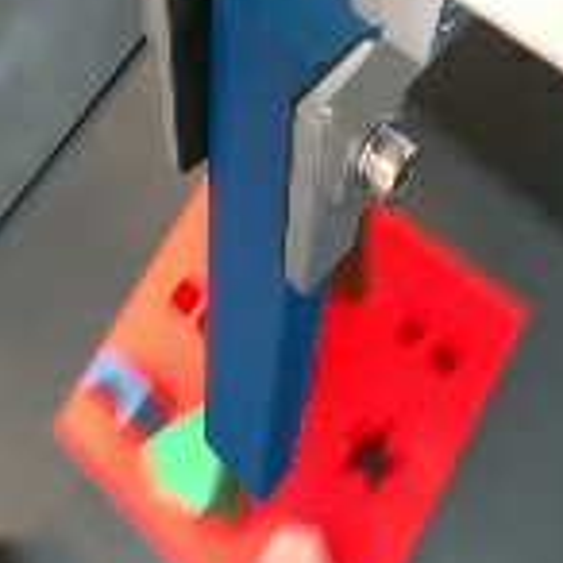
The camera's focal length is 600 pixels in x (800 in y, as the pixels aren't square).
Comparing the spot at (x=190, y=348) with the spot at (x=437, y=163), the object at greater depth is the spot at (x=437, y=163).
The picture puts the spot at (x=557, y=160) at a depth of 446 mm.
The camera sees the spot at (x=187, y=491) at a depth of 293 mm.
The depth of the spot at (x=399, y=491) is 381 mm.
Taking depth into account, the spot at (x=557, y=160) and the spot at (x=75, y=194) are 388 mm apart.
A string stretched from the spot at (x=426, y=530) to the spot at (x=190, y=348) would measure 188 mm.
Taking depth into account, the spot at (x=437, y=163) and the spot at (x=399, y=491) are 213 mm apart.
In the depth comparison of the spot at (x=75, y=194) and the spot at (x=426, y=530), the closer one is the spot at (x=426, y=530).
